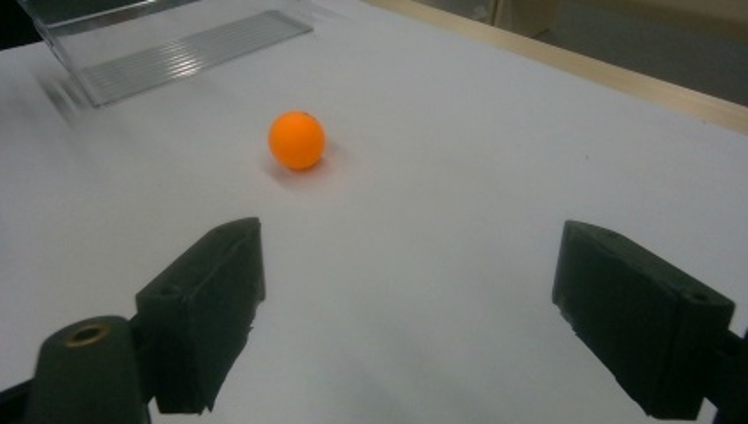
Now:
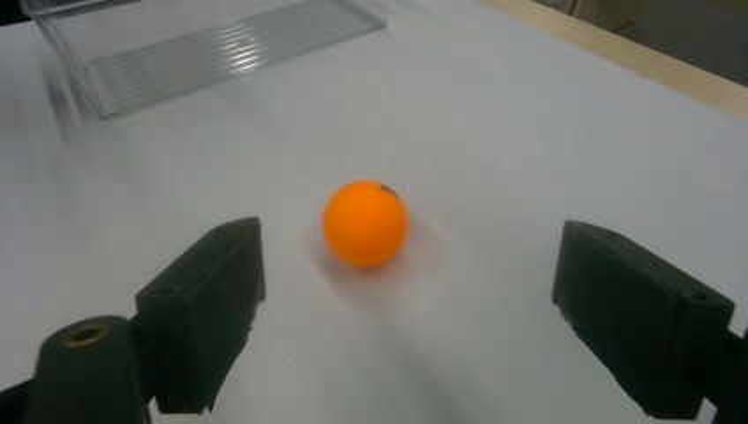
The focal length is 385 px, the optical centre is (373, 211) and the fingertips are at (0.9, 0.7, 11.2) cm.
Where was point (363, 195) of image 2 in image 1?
[292, 119]
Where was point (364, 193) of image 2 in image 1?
[292, 118]
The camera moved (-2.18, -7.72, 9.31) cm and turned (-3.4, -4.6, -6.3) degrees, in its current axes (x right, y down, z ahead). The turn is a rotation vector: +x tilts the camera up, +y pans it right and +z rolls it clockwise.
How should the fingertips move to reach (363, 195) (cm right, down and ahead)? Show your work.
Match in image 1: (292, 119)
Lens distortion: small
Without the rotation = (292, 119) rotated by (3.4, 4.6, 6.3) degrees = (335, 89)
Shift in y = 89 - 195 = -106 px
Pixels from centre = 89 - 211 = -122 px
Depth = (focal length * move down - pixels from centre * move ahead) / shift = (385 * (-7.72) - (-122) * 9.31) / (-106) = (-2972.2 - (-1135.82)) / (-106) = -1836.38 / (-106) = 17.3 cm
Right of the camera = (x - centre x) * depth / focal length = (363 - 373) * 17.3 / 385 = -0.4 cm
Down from the camera = (y - centre y) * depth / focal length = (195 - 211) * 17.3 / 385 = -0.7 cm
Offset = (right, down, depth) - fingertips = (-0.4, -0.7, 17.3) - (0.9, 0.7, 11.2) = (-1.3, -1.4, 6.1) cm
Would the fingertips close on that exact spot? no
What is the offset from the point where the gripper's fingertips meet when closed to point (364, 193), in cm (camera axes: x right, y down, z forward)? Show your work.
Match in image 1: (292, 118)
Lens distortion: small
Without the rotation = (292, 118) rotated by (3.4, 4.6, 6.3) degrees = (335, 88)
Shift in y = 88 - 193 = -105 px
Pixels from centre = 88 - 211 = -123 px
Depth = (focal length * move down - pixels from centre * move ahead) / shift = (385 * (-7.72) - (-123) * 9.31) / (-105) = (-2972.2 - (-1145.13)) / (-105) = -1827.07 / (-105) = 17.4 cm
Right of the camera = (x - centre x) * depth / focal length = (364 - 373) * 17.4 / 385 = -0.4 cm
Down from the camera = (y - centre y) * depth / focal length = (193 - 211) * 17.4 / 385 = -0.8 cm
Offset = (right, down, depth) - fingertips = (-0.4, -0.8, 17.4) - (0.9, 0.7, 11.2) = (-1.3, -1.5, 6.2) cm
Would the fingertips close on that exact spot? no
